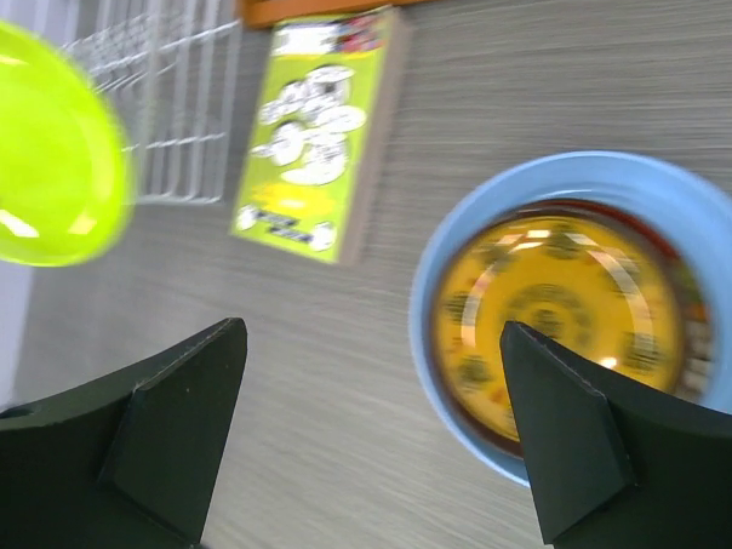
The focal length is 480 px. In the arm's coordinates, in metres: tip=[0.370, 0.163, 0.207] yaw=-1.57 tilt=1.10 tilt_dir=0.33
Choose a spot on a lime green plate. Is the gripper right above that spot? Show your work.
Lime green plate: pixel (61, 178)
Going straight down, the gripper lands at: (529, 334)
Gap right in the image ≈ -0.246 m
Gap up in the image ≈ 0.095 m
Image right, in the arm's axes = (cos(yaw), sin(yaw)) = (cos(-1.57), sin(-1.57)) = (0.001, -1.000)
Image up, in the arm's axes = (-sin(yaw), cos(yaw)) = (1.000, 0.001)
Move = gap right × image right + gap up × image up = -0.246 × (0.001, -1.000) + 0.095 × (1.000, 0.001) = (0.095, 0.246) m
Target = tip + move = (0.370, 0.163) + (0.095, 0.246) = (0.465, 0.409) m
Distance to move = √(0.095² + 0.246²) = 0.264 m
Lined up (within 0.02 m)? 0.264 ≥ 0.02, so no
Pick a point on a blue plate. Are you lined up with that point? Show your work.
Blue plate: pixel (719, 239)
Going straight down, the gripper lands at: (529, 334)
Gap right in the image ≈ 0.104 m
Gap up in the image ≈ 0.048 m
Image right, in the arm's axes = (cos(yaw), sin(yaw)) = (cos(-1.57), sin(-1.57)) = (0.001, -1.000)
Image up, in the arm's axes = (-sin(yaw), cos(yaw)) = (1.000, 0.001)
Move = gap right × image right + gap up × image up = 0.104 × (0.001, -1.000) + 0.048 × (1.000, 0.001) = (0.048, -0.104) m
Target = tip + move = (0.370, 0.163) + (0.048, -0.104) = (0.418, 0.059) m
Distance to move = √(0.048² + (-0.104)²) = 0.115 m
Lined up (within 0.02 m)? 0.115 ≥ 0.02, so no
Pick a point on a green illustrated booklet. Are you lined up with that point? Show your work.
Green illustrated booklet: pixel (312, 169)
Going straight down, the gripper lands at: (529, 334)
Gap right in the image ≈ -0.162 m
Gap up in the image ≈ 0.131 m
Image right, in the arm's axes = (cos(yaw), sin(yaw)) = (cos(-1.57), sin(-1.57)) = (0.001, -1.000)
Image up, in the arm's axes = (-sin(yaw), cos(yaw)) = (1.000, 0.001)
Move = gap right × image right + gap up × image up = -0.162 × (0.001, -1.000) + 0.131 × (1.000, 0.001) = (0.131, 0.162) m
Target = tip + move = (0.370, 0.163) + (0.131, 0.162) = (0.501, 0.325) m
Distance to move = √(0.131² + 0.162²) = 0.208 m
Lined up (within 0.02 m)? 0.208 ≥ 0.02, so no
